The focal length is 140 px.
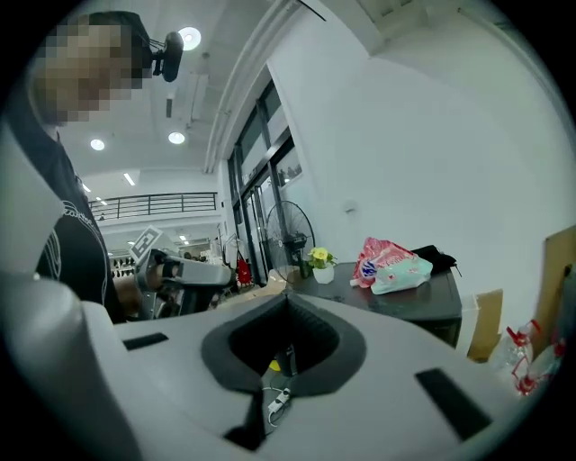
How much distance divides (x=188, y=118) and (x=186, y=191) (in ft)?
7.85

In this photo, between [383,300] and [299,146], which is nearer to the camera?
[383,300]

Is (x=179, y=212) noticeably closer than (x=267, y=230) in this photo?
No

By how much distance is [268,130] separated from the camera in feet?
8.18

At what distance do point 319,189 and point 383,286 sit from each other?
3.613 feet

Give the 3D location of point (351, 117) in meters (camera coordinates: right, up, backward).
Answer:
(0.538, 0.930, -0.888)

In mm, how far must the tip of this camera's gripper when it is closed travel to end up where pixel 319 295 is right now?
398

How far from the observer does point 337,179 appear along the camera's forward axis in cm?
110.9

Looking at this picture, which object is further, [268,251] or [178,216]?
[178,216]

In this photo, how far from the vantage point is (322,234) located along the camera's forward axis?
51.38 inches

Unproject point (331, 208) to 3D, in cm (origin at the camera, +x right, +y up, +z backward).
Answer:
(40.4, 18.3, -119.2)

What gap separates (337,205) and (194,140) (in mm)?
4923

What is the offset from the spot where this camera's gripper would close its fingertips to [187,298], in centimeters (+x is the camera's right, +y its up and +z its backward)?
(-12.6, -4.1, -4.0)

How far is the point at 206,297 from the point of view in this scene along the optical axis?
0.505 ft

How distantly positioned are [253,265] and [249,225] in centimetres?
102.8

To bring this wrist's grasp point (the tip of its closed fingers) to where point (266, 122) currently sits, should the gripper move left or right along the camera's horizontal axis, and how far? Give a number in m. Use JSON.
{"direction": "left", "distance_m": 0.438}

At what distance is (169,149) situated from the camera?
3.27m

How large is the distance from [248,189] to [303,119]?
7.432 ft

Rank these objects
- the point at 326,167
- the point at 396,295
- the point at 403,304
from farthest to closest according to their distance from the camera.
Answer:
the point at 326,167 > the point at 396,295 > the point at 403,304

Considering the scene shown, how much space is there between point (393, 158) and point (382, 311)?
0.97 metres

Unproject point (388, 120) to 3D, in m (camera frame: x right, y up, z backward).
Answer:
(0.724, 0.776, -0.681)

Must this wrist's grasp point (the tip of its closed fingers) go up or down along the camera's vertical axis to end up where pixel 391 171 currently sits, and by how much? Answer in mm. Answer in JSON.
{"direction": "up", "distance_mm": 445}

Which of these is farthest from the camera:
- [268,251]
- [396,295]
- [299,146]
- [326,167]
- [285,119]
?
[268,251]

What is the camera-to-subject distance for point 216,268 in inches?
5.98

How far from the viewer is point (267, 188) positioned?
2662 mm

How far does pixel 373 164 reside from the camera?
84.4 centimetres

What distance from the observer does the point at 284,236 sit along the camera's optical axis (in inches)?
50.89
